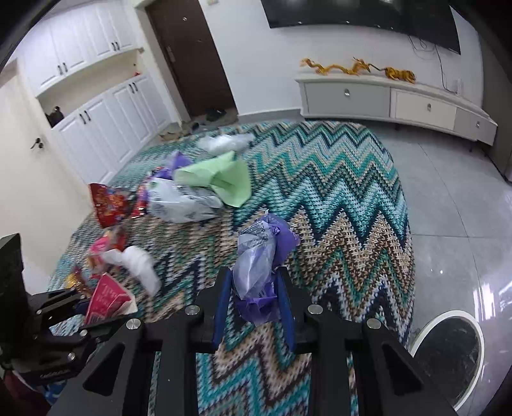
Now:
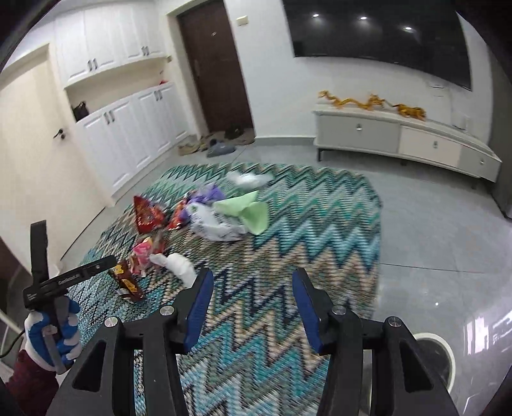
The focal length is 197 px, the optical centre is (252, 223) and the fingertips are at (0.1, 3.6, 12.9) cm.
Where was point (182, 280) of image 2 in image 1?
[142, 282]
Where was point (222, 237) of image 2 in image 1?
[191, 216]
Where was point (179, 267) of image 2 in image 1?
[135, 264]
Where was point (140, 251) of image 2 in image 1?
[97, 249]
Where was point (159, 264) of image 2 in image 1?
[115, 263]
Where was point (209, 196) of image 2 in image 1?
[173, 168]
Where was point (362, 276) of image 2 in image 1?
[395, 251]
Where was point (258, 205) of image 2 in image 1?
[235, 168]
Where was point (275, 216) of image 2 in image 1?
[261, 180]
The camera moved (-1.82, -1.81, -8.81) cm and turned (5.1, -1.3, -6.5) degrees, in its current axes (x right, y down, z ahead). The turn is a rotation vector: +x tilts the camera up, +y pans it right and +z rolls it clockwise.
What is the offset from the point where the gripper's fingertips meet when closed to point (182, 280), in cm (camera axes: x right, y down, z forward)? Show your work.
Same point in image 1: (142, 282)
Lens distortion: too large to triangulate
Depth by eye ≈ 25.7 cm
Right of the camera ≈ -9.9 cm
Down from the camera ≈ 8.1 cm
From the fingertips = (right, down, depth) - fingertips = (-9.9, 8.1, 25.7) - (0.1, 3.6, 12.9) = (-10.0, 4.5, 12.8) cm
Between the fingers? no
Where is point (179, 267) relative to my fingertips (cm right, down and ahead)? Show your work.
Same point in image 1: (135, 264)
Lens distortion: too large to triangulate
Depth by eye ≈ 26.3 cm
Right of the camera ≈ -10.5 cm
Down from the camera ≈ 6.3 cm
From the fingertips = (right, down, depth) - fingertips = (-10.5, 6.3, 26.3) - (0.1, 3.6, 12.9) = (-10.6, 2.7, 13.4) cm
Between the fingers? no
